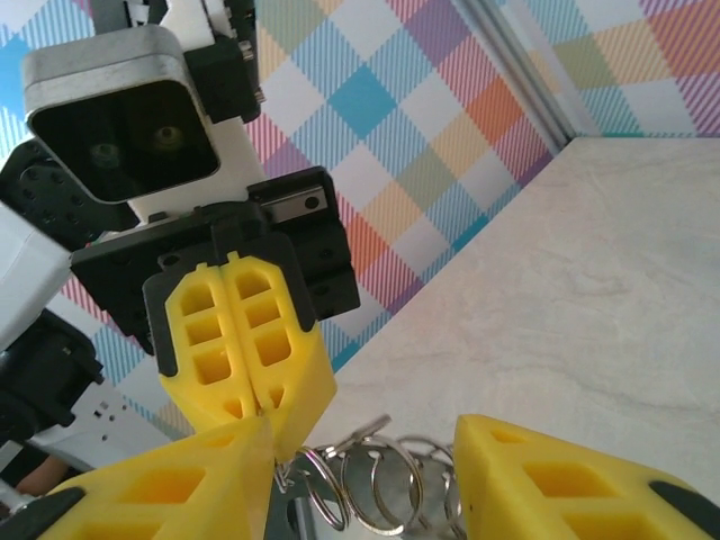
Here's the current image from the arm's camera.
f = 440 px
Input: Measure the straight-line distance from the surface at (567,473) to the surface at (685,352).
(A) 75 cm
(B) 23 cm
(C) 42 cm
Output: C
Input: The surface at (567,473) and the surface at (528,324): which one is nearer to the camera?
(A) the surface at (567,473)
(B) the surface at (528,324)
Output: A
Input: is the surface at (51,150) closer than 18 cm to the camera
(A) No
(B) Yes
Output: B
